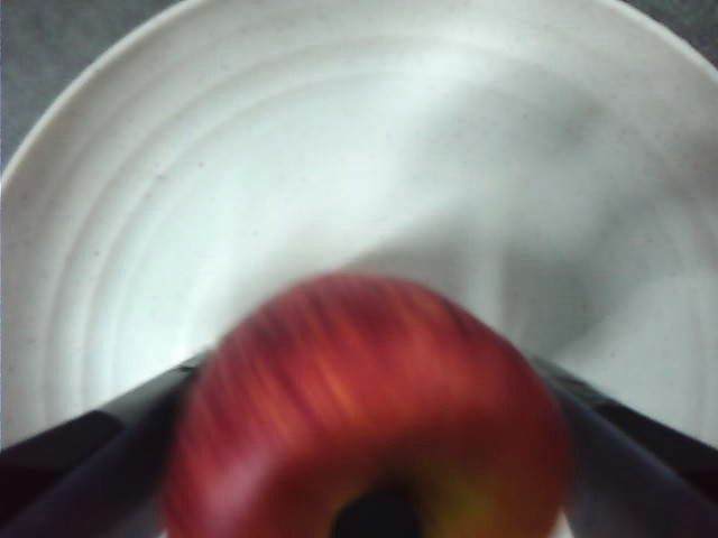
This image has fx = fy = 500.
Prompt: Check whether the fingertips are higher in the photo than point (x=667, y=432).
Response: Yes.

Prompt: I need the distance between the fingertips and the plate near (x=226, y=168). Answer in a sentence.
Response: The distance separating the plate near (x=226, y=168) from the fingertips is 6.1 centimeters.

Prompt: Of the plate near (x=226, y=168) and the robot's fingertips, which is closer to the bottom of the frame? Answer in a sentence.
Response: The robot's fingertips are closer to the bottom edge than the plate near (x=226, y=168).

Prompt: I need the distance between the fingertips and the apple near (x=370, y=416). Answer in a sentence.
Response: The distance separating the apple near (x=370, y=416) from the fingertips is 5.9 centimeters.

